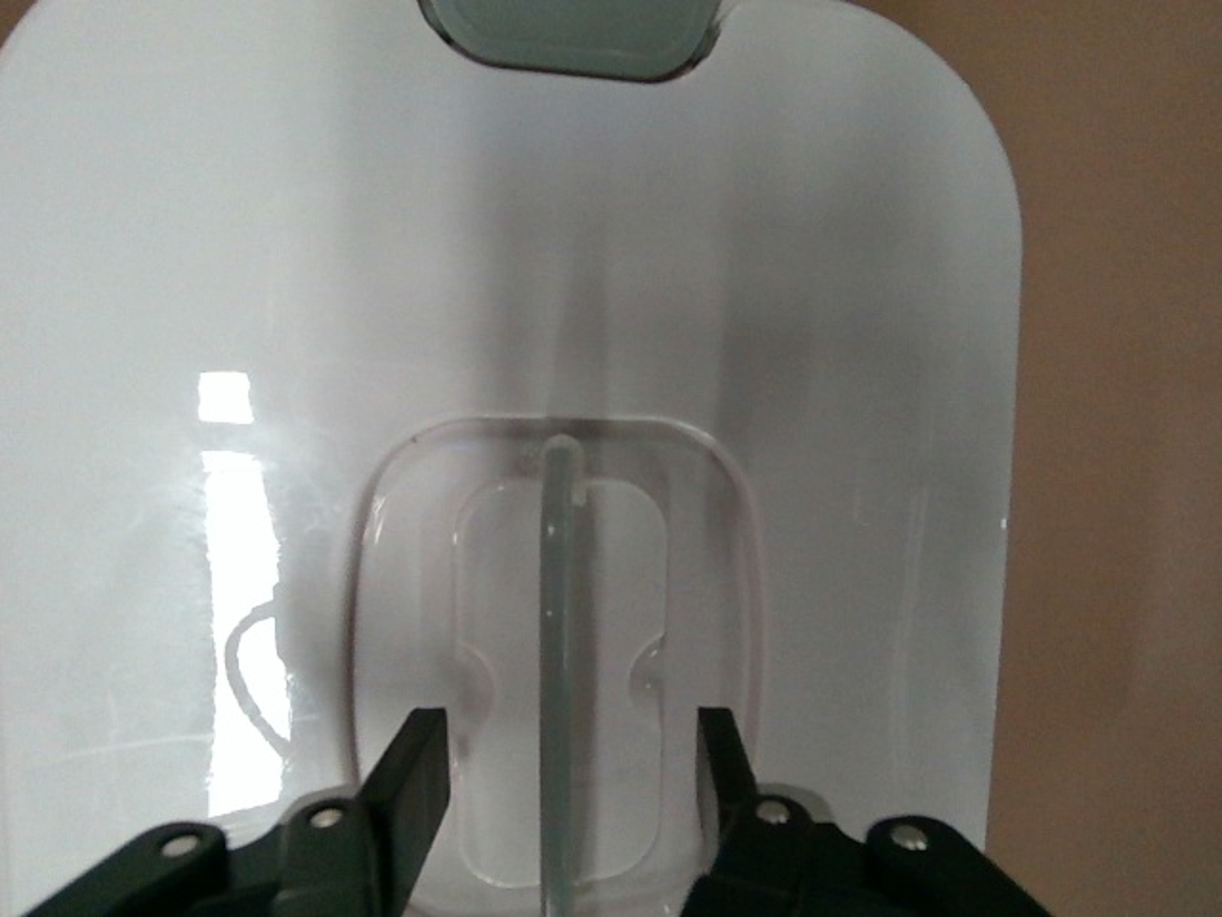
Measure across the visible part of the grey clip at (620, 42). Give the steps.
Real size ≈ 6.4 cm
Edge pixels: (447, 42), (715, 42)
Size in pixels = 715 - 447 = 268 px
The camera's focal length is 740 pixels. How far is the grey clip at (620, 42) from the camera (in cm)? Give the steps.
Depth = focal length × real size / size in pixels = 740 × 6.4 / 268 = 17.7 cm
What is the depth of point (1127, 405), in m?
0.363
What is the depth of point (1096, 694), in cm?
37.8
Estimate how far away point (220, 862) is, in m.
0.103
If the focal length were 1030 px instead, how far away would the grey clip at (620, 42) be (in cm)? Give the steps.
Depth = focal length × real size / size in pixels = 1030 × 6.4 / 268 = 24.6 cm
